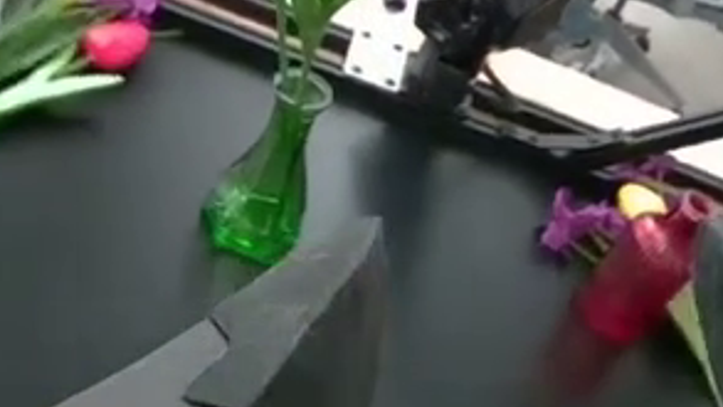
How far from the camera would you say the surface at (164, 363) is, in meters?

0.070 meters

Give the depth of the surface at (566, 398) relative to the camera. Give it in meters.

0.552 meters

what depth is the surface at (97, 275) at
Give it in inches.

20.0 inches

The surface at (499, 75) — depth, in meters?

0.756 meters

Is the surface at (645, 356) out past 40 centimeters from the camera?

yes

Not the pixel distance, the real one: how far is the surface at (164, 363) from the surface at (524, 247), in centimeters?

58.3 centimeters

